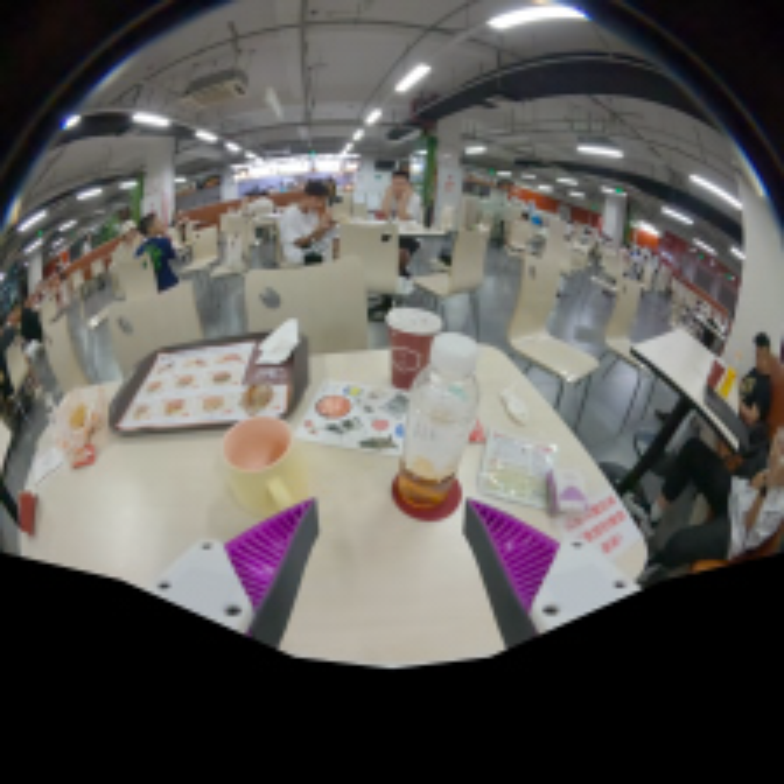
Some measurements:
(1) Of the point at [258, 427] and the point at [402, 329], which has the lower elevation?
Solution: Of the point at [258, 427] and the point at [402, 329], the point at [258, 427] is lower.
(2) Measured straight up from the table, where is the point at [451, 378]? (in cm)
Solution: The point at [451, 378] is 18.3 centimeters above the table.
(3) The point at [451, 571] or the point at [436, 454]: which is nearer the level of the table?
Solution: Of the point at [451, 571] and the point at [436, 454], the point at [451, 571] is lower.
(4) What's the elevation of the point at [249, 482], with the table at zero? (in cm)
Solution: Relative to the table, the height of the point at [249, 482] is 7.3 centimeters.
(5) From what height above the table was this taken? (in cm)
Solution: The camera is 32.8 centimeters above the table.
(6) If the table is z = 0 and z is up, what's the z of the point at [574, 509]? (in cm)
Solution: Relative to the table, the height of the point at [574, 509] is 1.6 centimeters.
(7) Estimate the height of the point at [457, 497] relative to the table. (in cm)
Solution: The point at [457, 497] is 0.0 centimeters above the table.
